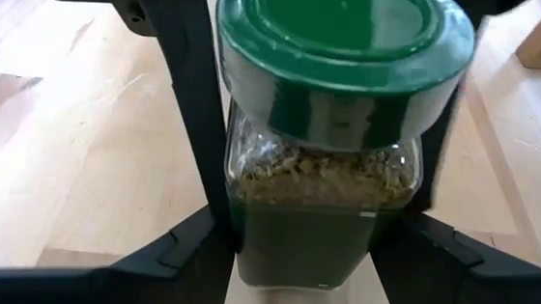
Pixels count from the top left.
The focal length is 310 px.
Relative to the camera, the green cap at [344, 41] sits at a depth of 2.0 in.
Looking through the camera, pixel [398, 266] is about 3.2 in away.
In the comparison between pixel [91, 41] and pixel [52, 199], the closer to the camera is pixel [52, 199].
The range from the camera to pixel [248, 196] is 2.6 in.
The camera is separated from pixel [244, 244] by 3.5 in.
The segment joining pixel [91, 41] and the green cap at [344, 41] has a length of 8.6 in.
